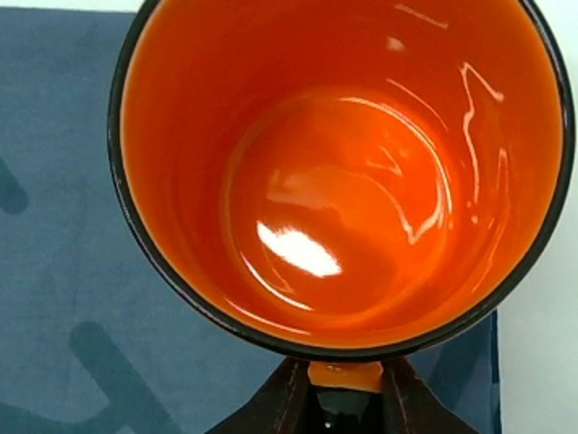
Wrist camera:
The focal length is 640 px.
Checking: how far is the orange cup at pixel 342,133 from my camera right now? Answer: about 6.1in
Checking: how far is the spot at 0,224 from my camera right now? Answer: about 7.8in
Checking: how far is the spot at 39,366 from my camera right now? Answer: about 7.5in
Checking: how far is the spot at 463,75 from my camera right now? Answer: about 5.4in
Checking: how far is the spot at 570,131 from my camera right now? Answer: about 4.4in
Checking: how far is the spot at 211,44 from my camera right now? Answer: about 5.2in
